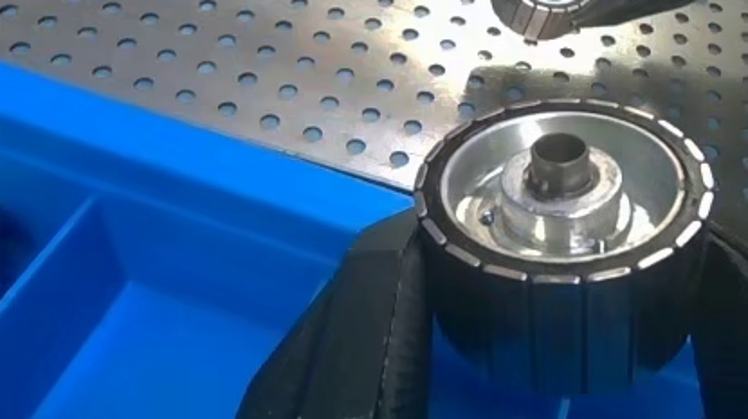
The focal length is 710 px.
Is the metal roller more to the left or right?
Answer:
Right
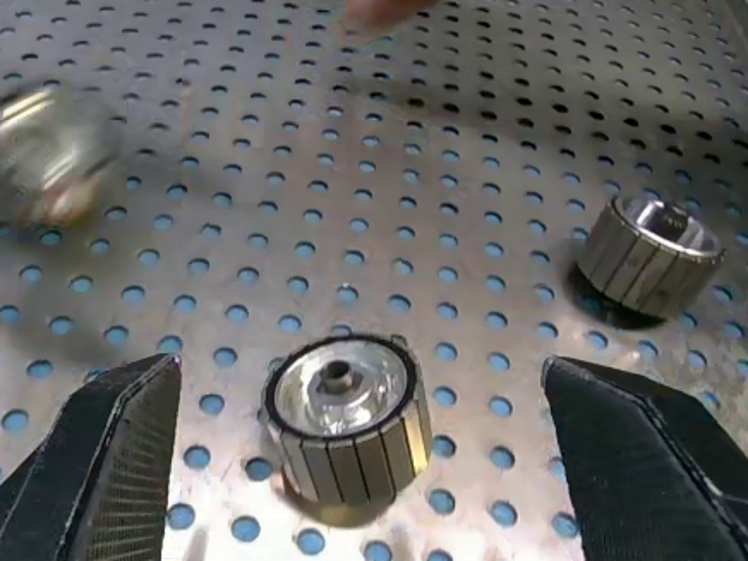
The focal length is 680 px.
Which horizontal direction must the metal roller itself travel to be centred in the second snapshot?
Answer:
Left
